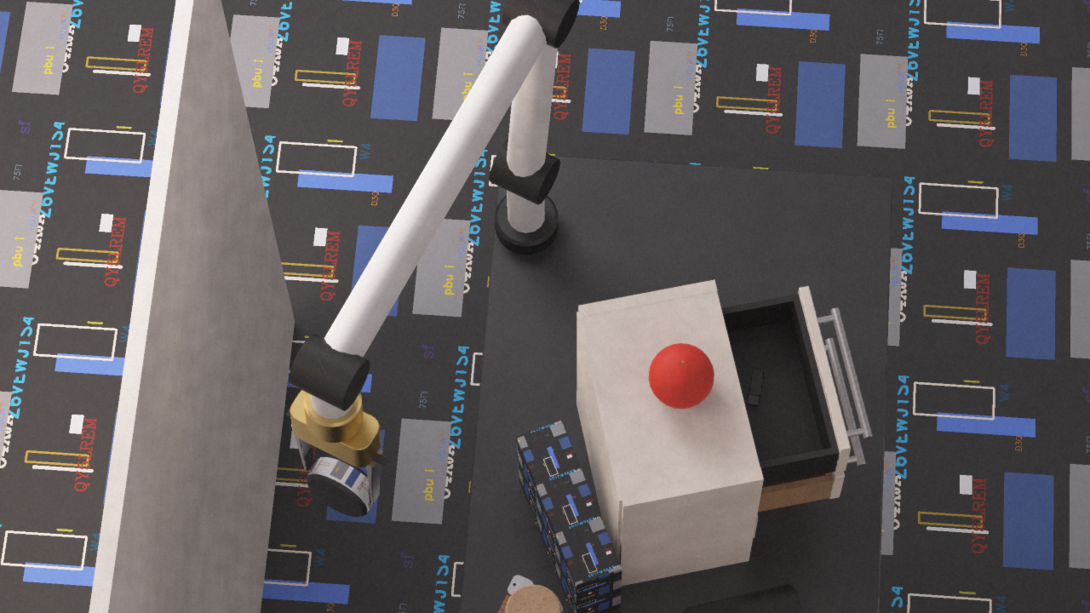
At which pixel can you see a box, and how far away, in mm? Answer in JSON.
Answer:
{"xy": [569, 520], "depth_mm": 3480}

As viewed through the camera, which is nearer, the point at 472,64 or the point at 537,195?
the point at 537,195

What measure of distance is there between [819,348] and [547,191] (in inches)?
17.46

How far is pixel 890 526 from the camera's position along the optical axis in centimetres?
434.2

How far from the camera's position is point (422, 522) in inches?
171.30

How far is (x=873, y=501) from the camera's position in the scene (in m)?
3.65

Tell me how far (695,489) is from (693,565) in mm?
280

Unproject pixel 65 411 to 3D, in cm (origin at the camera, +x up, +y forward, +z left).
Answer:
(-16.1, 442.6, 73.2)

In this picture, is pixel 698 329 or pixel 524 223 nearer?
pixel 698 329

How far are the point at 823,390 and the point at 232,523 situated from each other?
37.09 inches

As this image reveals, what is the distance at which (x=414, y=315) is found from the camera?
4.48 metres

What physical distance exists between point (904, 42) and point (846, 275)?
0.98 metres

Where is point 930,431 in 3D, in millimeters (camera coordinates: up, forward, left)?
(-190, 4401, -585)

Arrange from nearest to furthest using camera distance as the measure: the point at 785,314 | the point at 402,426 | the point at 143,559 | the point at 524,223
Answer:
the point at 143,559 < the point at 785,314 < the point at 524,223 < the point at 402,426

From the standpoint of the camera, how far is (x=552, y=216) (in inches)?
148.55

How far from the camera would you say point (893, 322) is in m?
4.47

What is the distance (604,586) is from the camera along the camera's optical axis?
349.2cm

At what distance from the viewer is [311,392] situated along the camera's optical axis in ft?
10.55
